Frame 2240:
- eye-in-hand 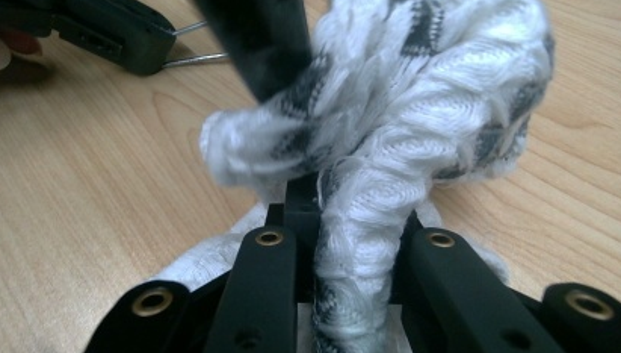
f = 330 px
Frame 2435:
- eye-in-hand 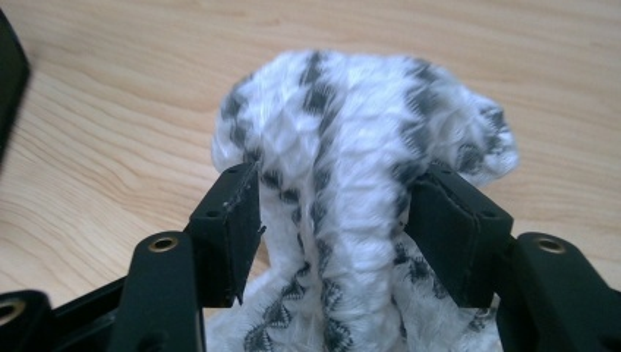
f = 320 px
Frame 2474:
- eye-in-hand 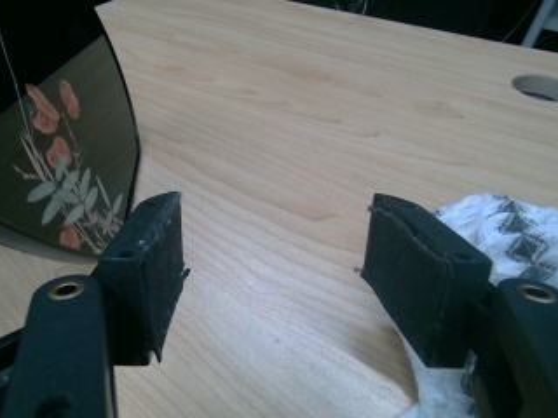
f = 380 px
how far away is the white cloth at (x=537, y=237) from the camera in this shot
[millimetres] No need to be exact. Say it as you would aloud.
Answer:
one hundred thirty-seven millimetres
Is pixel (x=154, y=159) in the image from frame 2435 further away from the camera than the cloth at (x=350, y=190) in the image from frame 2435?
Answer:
yes
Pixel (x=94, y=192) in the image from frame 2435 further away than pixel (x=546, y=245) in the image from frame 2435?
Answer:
yes
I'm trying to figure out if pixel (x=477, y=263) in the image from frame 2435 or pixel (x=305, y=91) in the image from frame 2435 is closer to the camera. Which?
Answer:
pixel (x=477, y=263) in the image from frame 2435
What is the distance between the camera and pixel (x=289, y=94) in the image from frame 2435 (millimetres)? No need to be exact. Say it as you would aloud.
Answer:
one hundred eight millimetres
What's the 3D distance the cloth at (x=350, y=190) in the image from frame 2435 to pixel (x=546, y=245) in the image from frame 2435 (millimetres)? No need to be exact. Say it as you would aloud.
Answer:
forty-two millimetres
